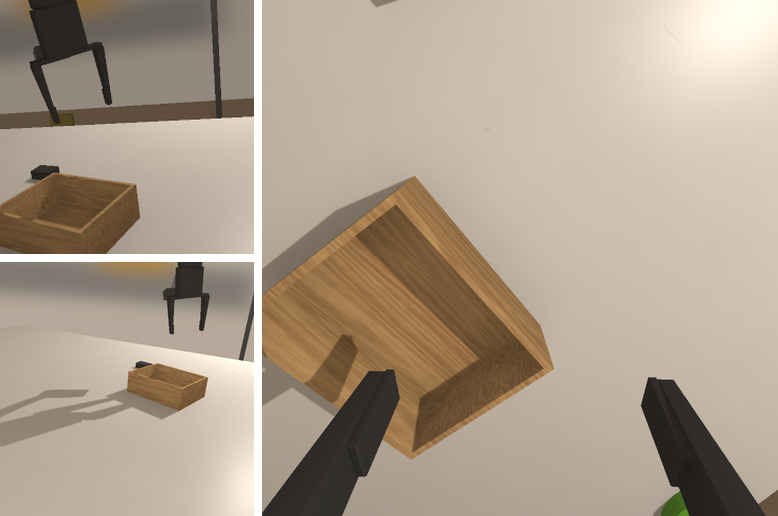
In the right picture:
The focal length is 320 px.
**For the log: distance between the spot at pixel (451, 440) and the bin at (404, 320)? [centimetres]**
13.5 centimetres.

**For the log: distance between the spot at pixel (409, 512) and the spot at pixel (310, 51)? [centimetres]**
40.1 centimetres.

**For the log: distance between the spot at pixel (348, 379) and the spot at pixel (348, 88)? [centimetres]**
18.3 centimetres.

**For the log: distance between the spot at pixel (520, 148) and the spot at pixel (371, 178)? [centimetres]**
9.6 centimetres.

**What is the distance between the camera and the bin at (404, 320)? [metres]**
0.240 metres.

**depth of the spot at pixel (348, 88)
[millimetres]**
182 millimetres.

